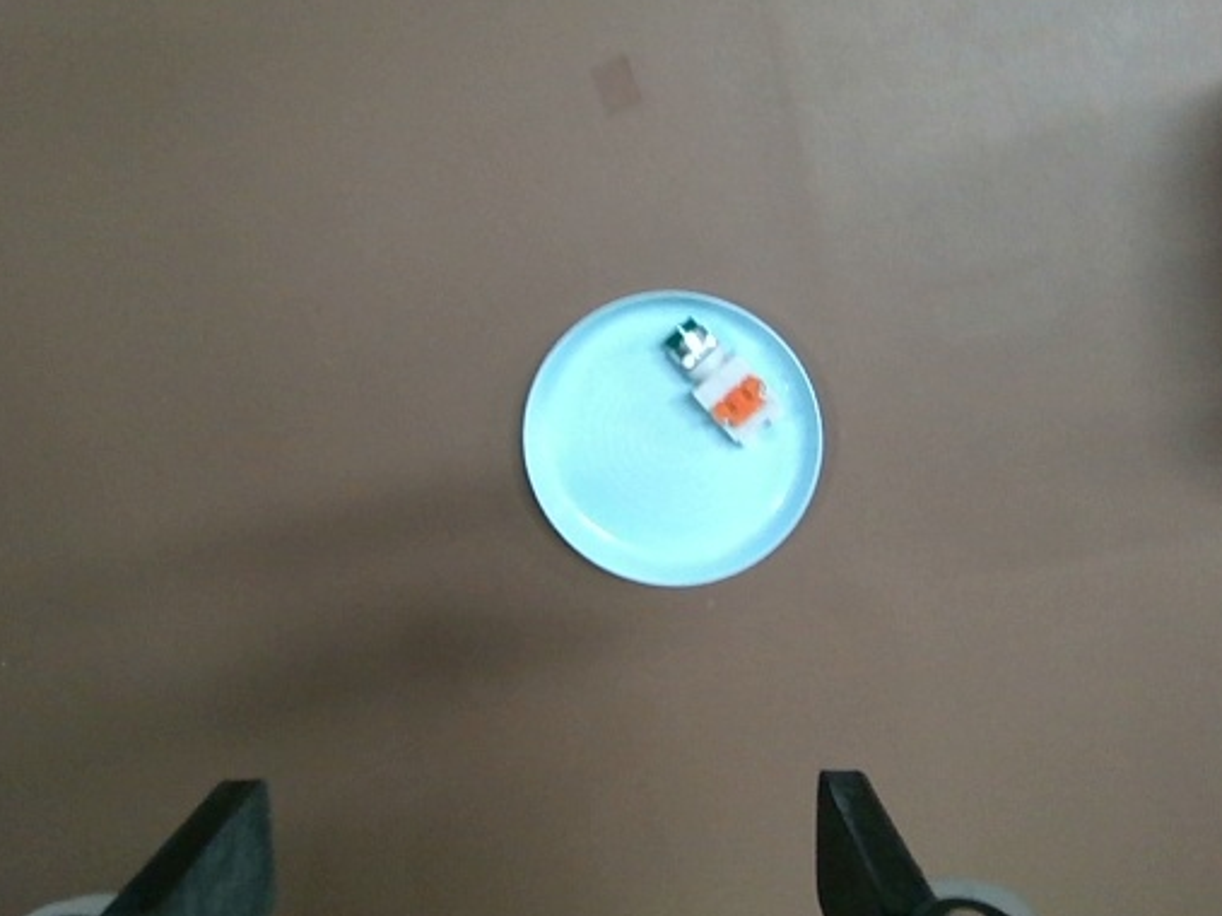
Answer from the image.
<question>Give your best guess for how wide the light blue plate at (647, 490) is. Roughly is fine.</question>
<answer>Roughly 18 centimeters</answer>
